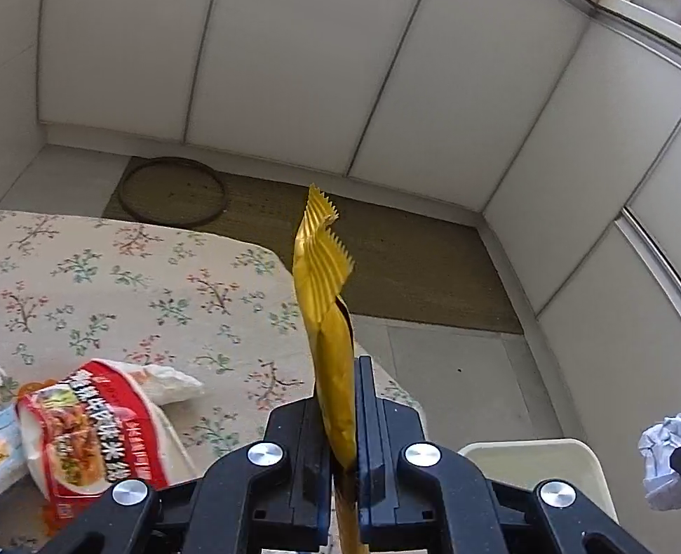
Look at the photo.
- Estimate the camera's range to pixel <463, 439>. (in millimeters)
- 721 millimeters
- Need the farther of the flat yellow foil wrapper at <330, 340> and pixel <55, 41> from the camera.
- Pixel <55, 41>
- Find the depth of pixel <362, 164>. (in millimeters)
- 1027 millimeters
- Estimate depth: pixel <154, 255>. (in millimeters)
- 434 millimeters
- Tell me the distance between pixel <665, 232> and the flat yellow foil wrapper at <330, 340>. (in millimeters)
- 756 millimeters
